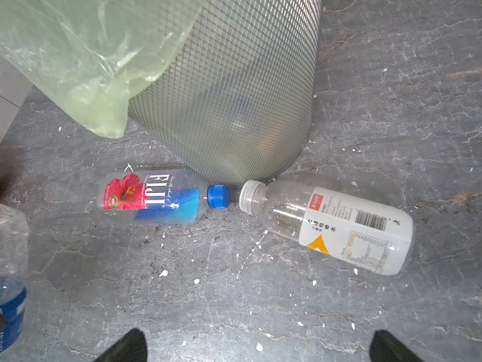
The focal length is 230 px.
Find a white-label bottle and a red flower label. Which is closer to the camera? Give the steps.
White-label bottle: at (362, 232), depth ≈ 22.4 cm
Red flower label: at (125, 192), depth ≈ 29.7 cm
Compare the depths: 22.4 < 29.7
Answer: white-label bottle
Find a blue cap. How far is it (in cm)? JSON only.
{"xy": [219, 199], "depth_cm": 29.3}
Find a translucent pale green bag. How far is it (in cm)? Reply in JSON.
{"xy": [91, 49], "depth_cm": 11.3}
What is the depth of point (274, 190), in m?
0.277
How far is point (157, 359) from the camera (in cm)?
29.8
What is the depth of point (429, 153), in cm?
29.9
